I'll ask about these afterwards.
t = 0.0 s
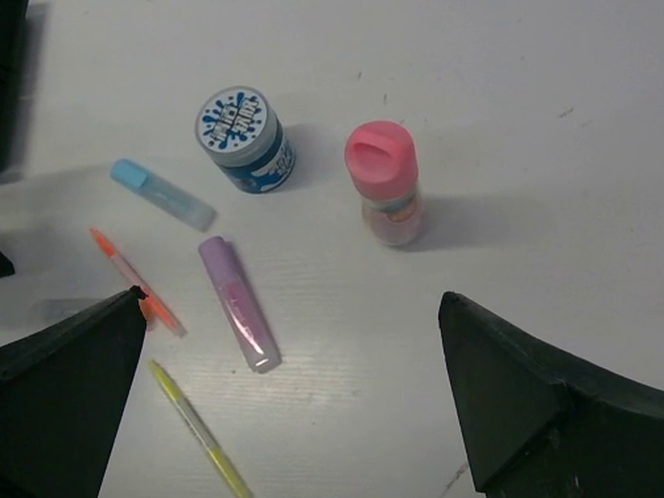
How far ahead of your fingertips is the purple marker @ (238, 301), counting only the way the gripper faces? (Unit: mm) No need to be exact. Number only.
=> 145
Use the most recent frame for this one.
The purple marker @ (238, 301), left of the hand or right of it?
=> left
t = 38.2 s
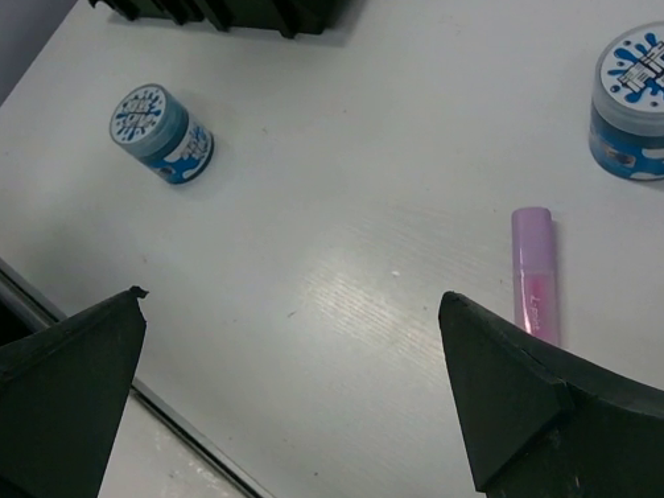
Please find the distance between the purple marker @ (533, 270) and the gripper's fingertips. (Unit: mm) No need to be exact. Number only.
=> 216
